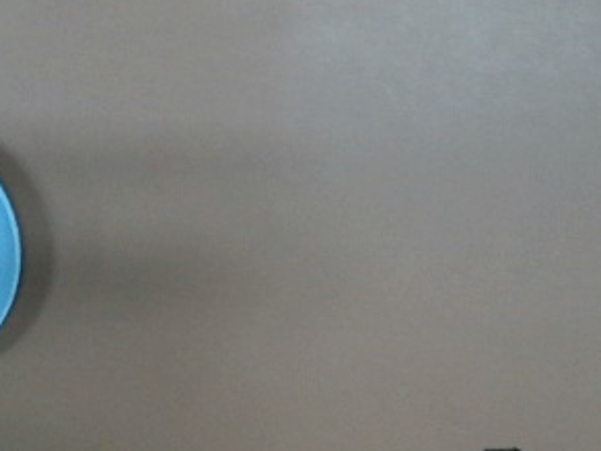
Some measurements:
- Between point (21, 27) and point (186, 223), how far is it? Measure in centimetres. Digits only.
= 18.6
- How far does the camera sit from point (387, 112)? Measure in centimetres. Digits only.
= 58.2
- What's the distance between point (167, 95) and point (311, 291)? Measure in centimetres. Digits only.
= 18.1
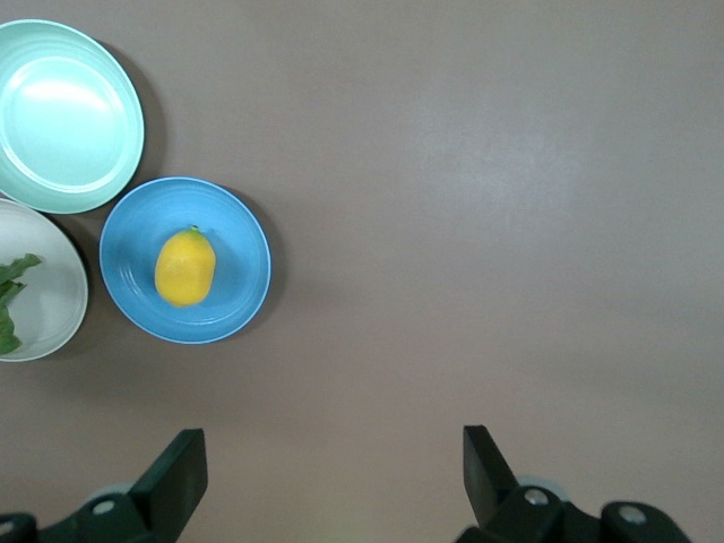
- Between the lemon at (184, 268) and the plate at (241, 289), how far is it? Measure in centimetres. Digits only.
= 7.7
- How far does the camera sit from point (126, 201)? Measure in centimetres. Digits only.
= 49.0
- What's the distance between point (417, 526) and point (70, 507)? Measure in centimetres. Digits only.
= 48.6
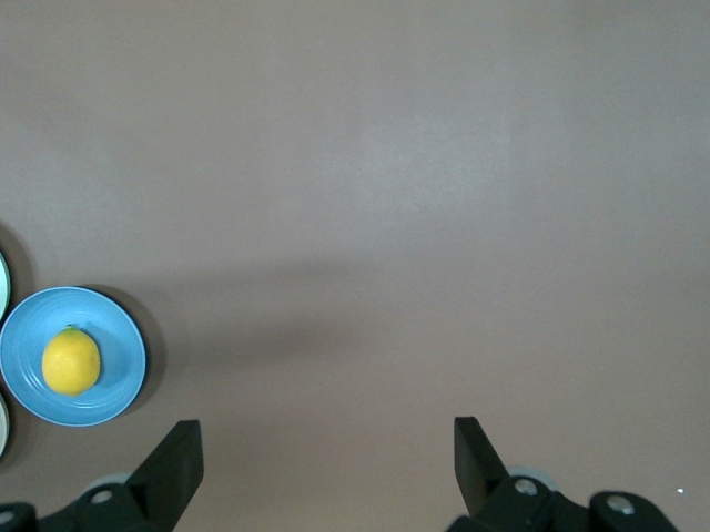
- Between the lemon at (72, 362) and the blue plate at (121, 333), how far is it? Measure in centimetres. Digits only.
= 6.7
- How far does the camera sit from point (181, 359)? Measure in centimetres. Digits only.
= 60.6
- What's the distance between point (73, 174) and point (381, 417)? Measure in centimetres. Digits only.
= 54.0
